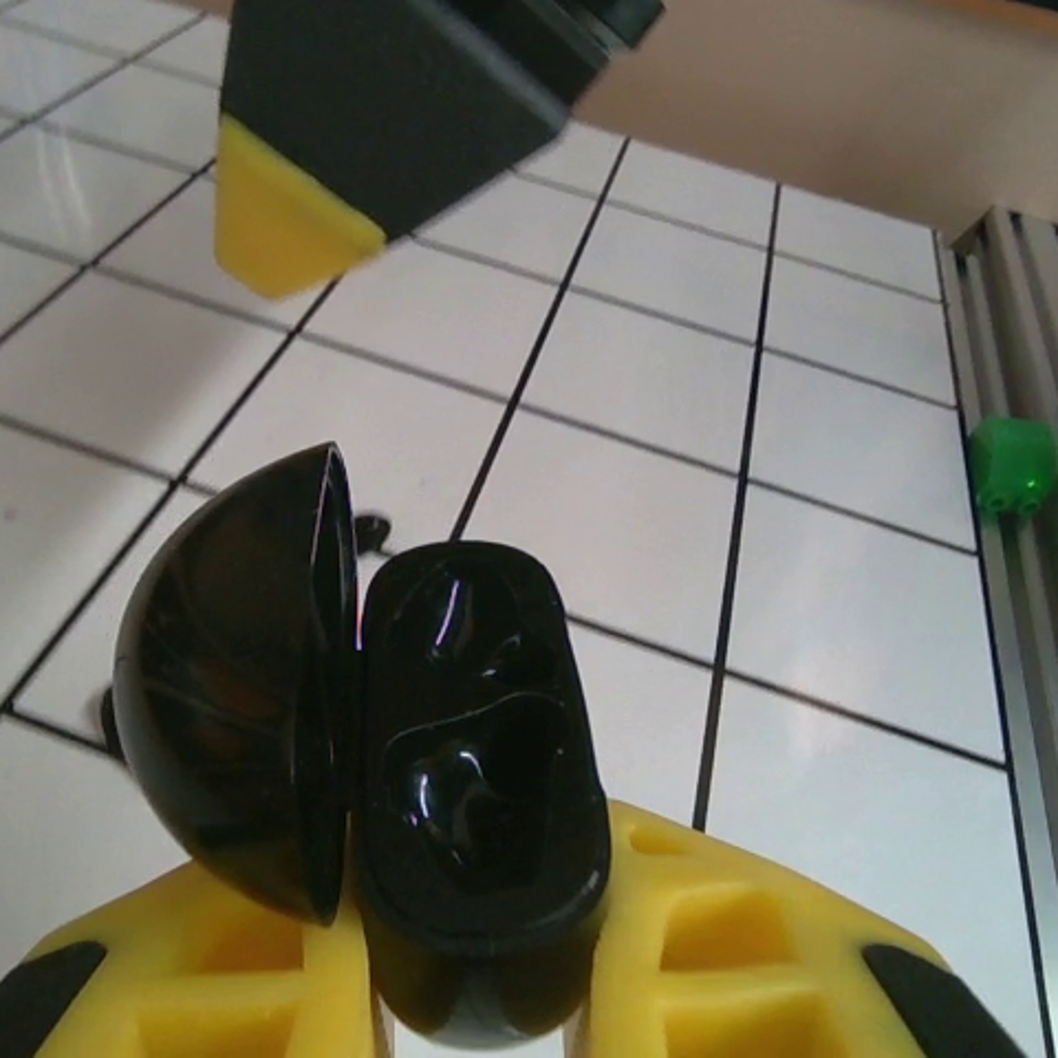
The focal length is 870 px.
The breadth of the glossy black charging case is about 0.04 m.
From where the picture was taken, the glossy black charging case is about 0.07 m away.
